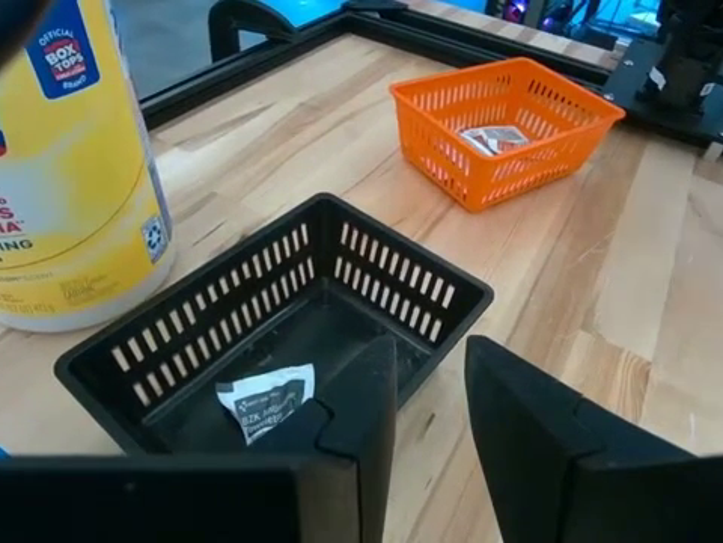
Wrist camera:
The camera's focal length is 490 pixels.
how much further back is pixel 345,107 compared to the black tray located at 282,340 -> 19.6 cm
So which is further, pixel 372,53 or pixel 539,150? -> Pixel 372,53
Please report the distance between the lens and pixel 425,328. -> 27.1 cm
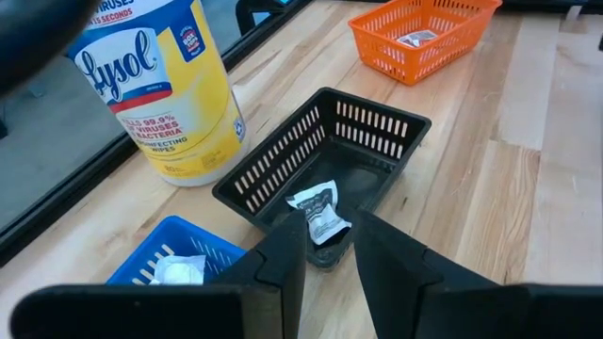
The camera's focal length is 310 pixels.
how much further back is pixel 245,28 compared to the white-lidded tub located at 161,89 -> 35.7 cm
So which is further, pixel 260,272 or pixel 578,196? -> Pixel 578,196
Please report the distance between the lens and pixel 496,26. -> 44.3 cm
